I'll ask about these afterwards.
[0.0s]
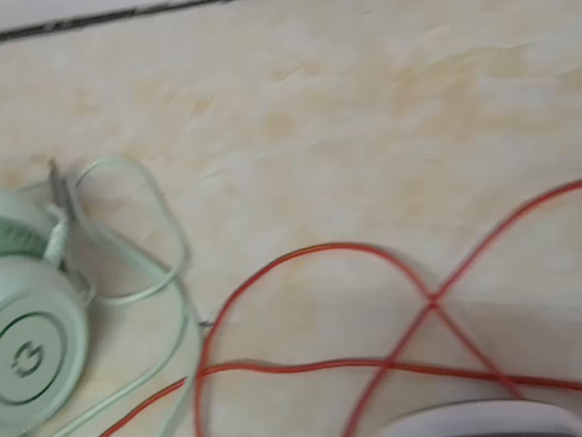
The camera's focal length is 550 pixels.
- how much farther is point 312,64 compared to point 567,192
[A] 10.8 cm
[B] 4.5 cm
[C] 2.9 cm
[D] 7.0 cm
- A
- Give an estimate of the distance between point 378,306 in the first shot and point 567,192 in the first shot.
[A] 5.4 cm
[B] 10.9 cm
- B
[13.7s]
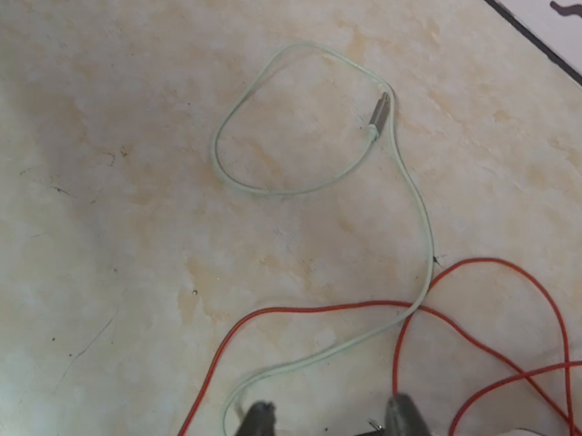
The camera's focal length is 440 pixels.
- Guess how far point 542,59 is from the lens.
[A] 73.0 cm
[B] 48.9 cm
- B
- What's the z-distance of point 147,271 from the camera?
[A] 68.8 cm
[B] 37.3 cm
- B
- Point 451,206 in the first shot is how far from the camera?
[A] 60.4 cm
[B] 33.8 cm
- B
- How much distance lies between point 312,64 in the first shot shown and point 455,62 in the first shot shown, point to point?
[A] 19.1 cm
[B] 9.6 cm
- B
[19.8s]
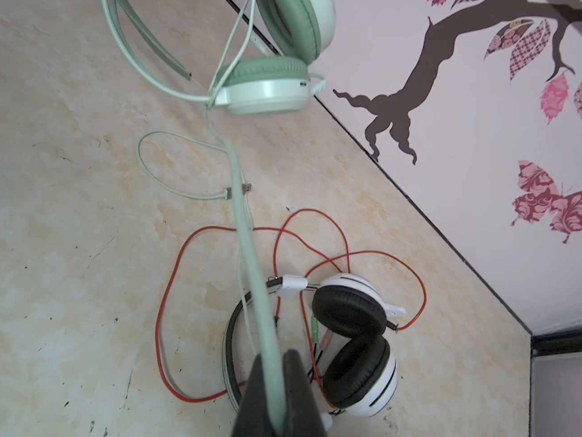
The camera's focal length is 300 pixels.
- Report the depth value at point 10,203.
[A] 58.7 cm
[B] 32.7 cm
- B
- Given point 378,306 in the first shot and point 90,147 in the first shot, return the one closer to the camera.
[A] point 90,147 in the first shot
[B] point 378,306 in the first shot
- B
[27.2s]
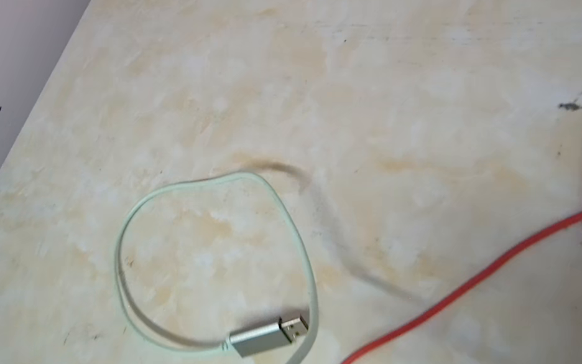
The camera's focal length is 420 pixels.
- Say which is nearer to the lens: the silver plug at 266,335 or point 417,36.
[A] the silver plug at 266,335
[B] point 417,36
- A
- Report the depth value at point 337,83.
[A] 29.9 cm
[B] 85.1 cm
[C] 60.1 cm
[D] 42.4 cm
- A
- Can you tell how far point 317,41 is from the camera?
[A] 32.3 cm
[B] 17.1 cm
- A
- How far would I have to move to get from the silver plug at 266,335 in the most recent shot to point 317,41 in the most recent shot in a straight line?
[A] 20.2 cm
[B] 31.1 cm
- A
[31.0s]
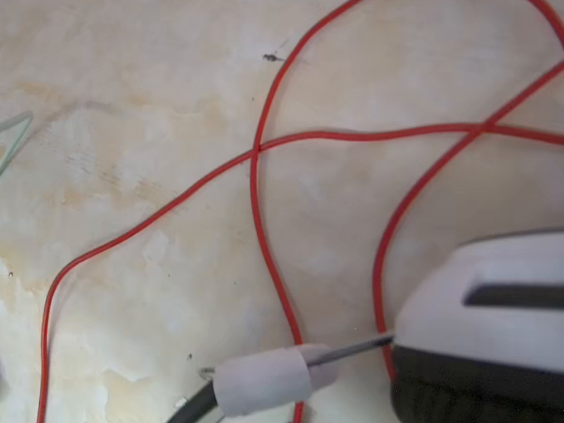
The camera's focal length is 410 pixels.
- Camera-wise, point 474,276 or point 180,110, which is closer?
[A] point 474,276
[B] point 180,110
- A
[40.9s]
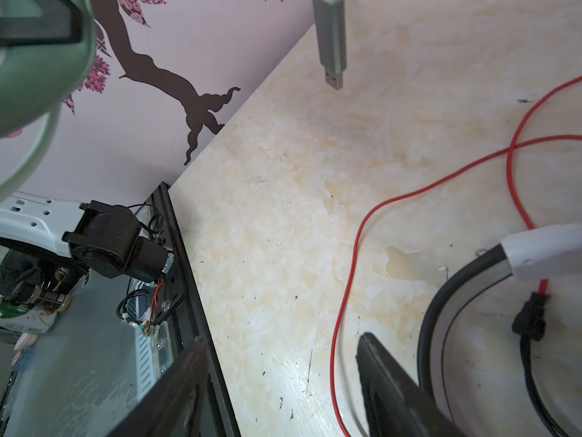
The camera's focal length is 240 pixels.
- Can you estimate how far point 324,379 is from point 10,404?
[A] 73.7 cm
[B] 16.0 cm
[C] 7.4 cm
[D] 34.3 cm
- A
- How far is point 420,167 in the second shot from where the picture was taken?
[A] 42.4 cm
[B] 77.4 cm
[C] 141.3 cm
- A
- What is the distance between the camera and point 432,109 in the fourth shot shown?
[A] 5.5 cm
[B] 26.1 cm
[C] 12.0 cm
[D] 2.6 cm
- B
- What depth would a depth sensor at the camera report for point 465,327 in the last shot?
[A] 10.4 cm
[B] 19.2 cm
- B
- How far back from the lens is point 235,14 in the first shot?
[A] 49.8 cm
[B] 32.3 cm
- A
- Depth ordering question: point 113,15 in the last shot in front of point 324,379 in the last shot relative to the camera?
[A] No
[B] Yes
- A
